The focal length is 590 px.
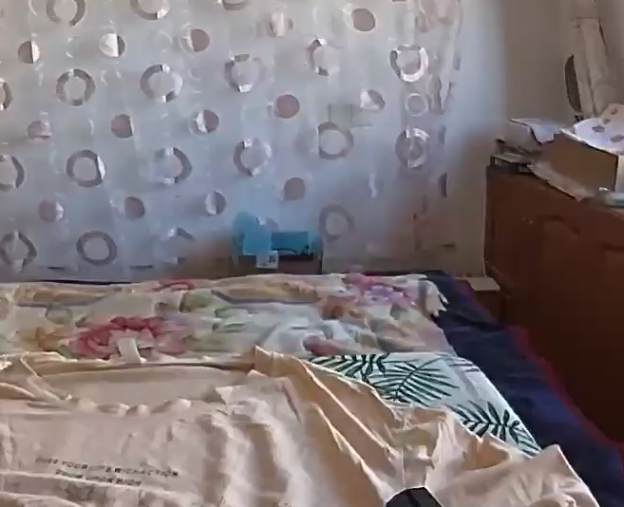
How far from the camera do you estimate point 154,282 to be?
1.451 m

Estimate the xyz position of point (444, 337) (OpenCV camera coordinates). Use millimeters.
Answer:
(278, 162, 1186)

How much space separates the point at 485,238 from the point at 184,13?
139.3cm

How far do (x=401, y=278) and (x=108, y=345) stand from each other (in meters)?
0.777

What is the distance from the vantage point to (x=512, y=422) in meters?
0.440

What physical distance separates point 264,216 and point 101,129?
66.1 cm

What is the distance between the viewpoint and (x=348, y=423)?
1.373 ft

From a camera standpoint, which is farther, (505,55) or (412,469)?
(505,55)

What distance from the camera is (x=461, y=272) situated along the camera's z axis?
2289mm

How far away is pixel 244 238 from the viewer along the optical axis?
2.051 metres

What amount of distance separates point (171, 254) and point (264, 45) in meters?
0.833

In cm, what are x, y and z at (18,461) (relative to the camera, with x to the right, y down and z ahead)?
(-19.6, 14.2, 34.7)

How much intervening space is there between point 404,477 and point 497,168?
2021mm

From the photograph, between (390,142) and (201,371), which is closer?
(201,371)

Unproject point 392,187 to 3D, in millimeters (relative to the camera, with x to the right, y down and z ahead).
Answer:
(303, -242, 2160)

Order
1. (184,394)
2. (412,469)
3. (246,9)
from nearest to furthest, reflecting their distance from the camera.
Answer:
(412,469) < (184,394) < (246,9)

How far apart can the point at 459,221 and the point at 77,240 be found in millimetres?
1446

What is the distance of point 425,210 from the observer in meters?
2.198

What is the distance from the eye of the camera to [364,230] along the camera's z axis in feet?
7.158

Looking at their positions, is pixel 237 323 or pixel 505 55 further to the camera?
pixel 505 55

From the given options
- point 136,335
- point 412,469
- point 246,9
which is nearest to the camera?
point 412,469

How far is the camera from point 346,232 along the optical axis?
2176 millimetres

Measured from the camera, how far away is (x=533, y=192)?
6.347 ft
